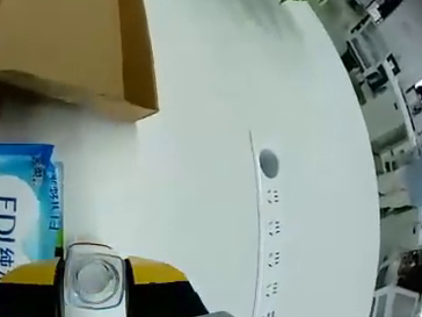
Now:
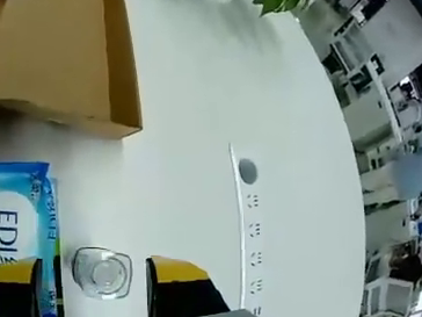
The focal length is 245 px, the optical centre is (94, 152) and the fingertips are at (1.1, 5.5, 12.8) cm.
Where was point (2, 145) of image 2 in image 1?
[5, 127]
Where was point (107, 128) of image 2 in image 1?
[119, 108]
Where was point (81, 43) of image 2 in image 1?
[92, 21]
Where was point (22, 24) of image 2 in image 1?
out of view
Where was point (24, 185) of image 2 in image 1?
[25, 169]
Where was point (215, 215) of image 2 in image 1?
[233, 210]
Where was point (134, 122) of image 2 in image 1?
[150, 103]
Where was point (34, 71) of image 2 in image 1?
[39, 46]
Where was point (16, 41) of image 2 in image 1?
[20, 15]
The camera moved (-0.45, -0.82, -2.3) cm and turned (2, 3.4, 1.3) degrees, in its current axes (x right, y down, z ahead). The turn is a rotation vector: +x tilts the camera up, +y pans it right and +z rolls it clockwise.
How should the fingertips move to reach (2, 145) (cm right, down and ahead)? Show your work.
In image 1: (5, 127)
Lens distortion: small
Without the rotation = (5, 127) rotated by (-2, -3.4, -1.3) degrees = (-12, 137)
Shift in x = -12 − 2 = -14 px
Pixels from centre = -12 − 94 = -106 px
Depth = (focal length × move right − pixels from centre × move ahead) / shift = (245 × (-0.45) − (-106) × (-2.3)) / (-14) = (-110.25 − 243.8) / (-14) = -354.05 / (-14) = 25.3 cm
Right of the camera ≈ -9.9 cm
Down from the camera ≈ -0.8 cm
From the fingertips = (right, down, depth) − fingertips = (-9.9, -0.8, 25.3) − (1.1, 5.5, 12.8) = (-11.0, -6.3, 12.5) cm
Would the fingertips close on that exact spot? no
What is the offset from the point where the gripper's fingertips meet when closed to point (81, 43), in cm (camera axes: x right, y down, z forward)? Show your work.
In image 1: (92, 21)
Lens distortion: too large to triangulate
Depth by eye ≈ 28.5 cm
Right of the camera ≈ -1.5 cm
Down from the camera ≈ -13.7 cm
From the fingertips = (right, down, depth) − fingertips = (-1.5, -13.7, 28.5) − (1.1, 5.5, 12.8) = (-2.6, -19.2, 15.7) cm
Would the fingertips close on that exact spot? no
